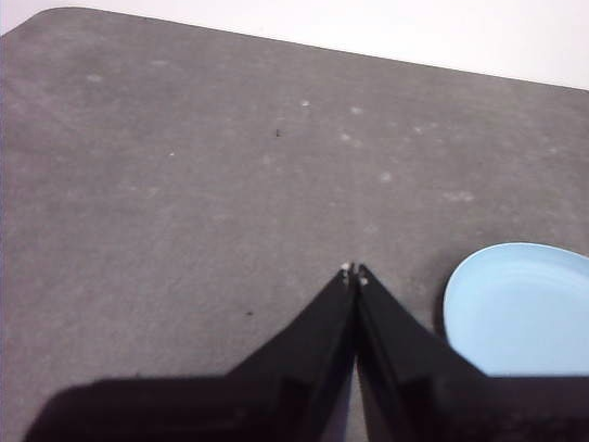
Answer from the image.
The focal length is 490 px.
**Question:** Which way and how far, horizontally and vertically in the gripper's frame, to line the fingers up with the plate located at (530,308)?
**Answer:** 5.5 inches right / 6.3 inches down

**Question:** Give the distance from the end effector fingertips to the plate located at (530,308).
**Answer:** approx. 12.0 inches

